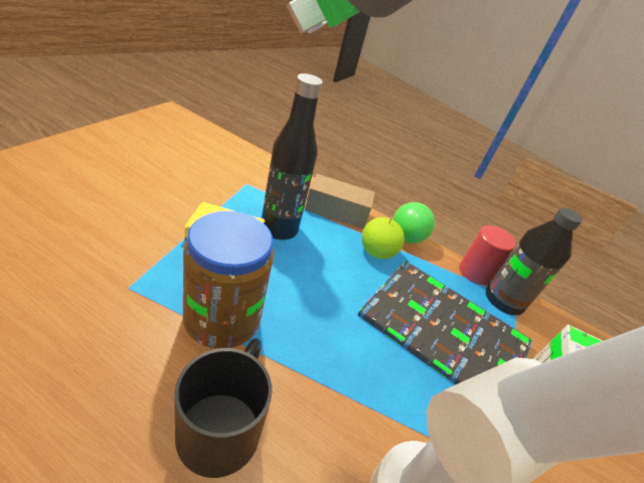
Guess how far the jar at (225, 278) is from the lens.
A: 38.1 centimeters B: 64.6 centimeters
A
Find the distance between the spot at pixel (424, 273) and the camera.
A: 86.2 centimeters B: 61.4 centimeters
B
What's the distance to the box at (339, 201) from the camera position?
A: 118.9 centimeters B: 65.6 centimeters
B
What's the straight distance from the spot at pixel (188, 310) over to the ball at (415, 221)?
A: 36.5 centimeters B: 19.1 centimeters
A
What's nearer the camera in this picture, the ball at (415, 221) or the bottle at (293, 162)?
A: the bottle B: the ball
A
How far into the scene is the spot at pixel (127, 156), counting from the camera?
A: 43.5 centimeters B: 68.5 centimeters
B
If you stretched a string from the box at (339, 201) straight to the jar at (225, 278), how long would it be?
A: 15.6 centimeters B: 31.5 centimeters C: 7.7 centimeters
B
